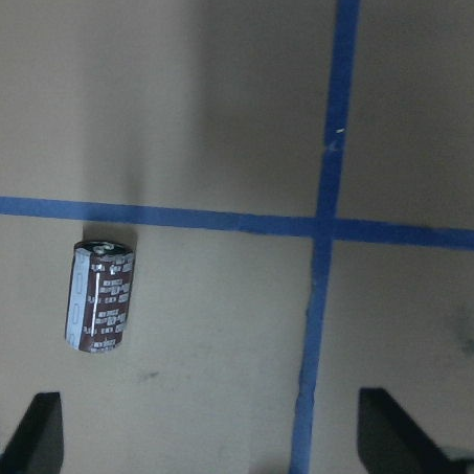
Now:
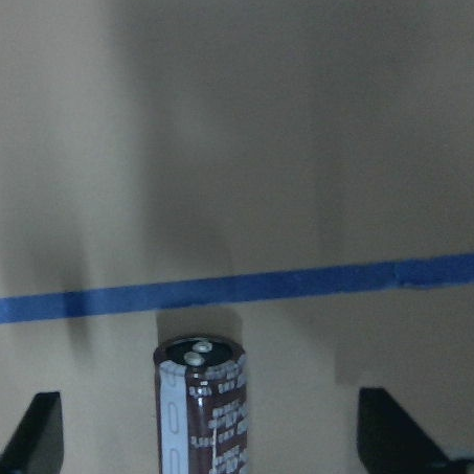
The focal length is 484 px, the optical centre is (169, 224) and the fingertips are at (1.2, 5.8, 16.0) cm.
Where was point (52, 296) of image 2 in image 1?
[15, 199]
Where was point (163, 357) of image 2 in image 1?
[80, 246]
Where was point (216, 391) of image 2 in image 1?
[107, 269]
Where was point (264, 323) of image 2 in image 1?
[152, 241]
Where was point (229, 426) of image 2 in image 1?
[113, 294]
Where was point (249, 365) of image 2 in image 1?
[138, 267]
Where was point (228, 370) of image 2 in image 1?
[117, 258]
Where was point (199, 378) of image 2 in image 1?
[99, 260]
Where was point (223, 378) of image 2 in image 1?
[113, 262]
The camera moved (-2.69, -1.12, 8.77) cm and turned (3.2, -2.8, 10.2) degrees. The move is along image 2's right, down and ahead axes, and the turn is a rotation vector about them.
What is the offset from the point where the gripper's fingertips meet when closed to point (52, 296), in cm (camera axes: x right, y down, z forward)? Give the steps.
Match in image 1: (15, 199)
Lens distortion: small
Without the rotation = (15, 199) rotated by (-3.2, 2.8, -10.2) degrees = (41, 251)
Parallax in y = 251 - 296 = -45 px
Pixels from centre = 251 - 224 = 27 px
Depth = (focal length * move down - pixels from centre * move ahead) / parallax = (484 * (-1.12) - 27 * 8.77) / (-45) = (-542.08 - 236.79) / (-45) = -778.87 / (-45) = 17.3 cm
Right of the camera = (x - centre x) * depth / focal length = (52 - 169) * 17.3 / 484 = -4.2 cm
Down from the camera = (y - centre y) * depth / focal length = (296 - 224) * 17.3 / 484 = 2.6 cm
From the fingertips = (right, down, depth) - fingertips = (-4.2, 2.6, 17.3) - (1.2, 5.8, 16.0) = (-5.4, -3.2, 1.3) cm
Between the fingers? no
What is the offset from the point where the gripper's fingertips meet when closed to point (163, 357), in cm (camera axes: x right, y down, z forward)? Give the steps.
Match in image 1: (80, 246)
Lens distortion: small
Without the rotation = (80, 246) rotated by (-3.2, 2.8, -10.2) degrees = (111, 286)
Parallax in y = 286 - 357 = -71 px
Pixels from centre = 286 - 224 = 62 px
Depth = (focal length * move down - pixels from centre * move ahead) / parallax = (484 * (-1.12) - 62 * 8.77) / (-71) = (-542.08 - 543.74) / (-71) = -1085.82 / (-71) = 15.3 cm
Right of the camera = (x - centre x) * depth / focal length = (163 - 169) * 15.3 / 484 = -0.2 cm
Down from the camera = (y - centre y) * depth / focal length = (357 - 224) * 15.3 / 484 = 4.2 cm
From the fingertips = (right, down, depth) - fingertips = (-0.2, 4.2, 15.3) - (1.2, 5.8, 16.0) = (-1.4, -1.6, -0.7) cm
Between the fingers? maybe
